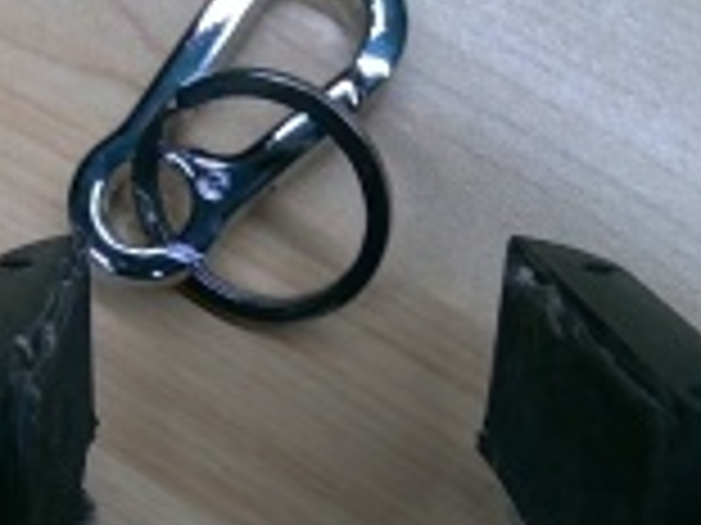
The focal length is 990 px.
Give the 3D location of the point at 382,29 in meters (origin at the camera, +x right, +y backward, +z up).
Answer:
(0.003, -0.118, 0.027)

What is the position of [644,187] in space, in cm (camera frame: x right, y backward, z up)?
(3.4, -12.3, 0.9)

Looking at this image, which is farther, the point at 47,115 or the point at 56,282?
the point at 47,115

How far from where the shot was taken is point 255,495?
115 millimetres

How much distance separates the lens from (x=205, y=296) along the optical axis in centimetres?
11.4

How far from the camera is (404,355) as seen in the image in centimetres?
11.9

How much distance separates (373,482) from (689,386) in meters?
0.05

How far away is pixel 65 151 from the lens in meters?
0.12

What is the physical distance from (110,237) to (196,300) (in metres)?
0.01

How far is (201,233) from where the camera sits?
111 millimetres

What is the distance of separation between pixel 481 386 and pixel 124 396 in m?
0.04

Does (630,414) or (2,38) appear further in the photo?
(2,38)

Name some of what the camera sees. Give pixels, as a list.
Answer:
- dark key ring (255,147)

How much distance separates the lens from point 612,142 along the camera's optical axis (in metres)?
0.12

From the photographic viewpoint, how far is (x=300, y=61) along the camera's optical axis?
0.12 metres

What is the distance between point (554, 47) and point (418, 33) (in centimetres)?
1.6

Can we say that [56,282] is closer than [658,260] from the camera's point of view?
Yes

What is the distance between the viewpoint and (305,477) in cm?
11.6
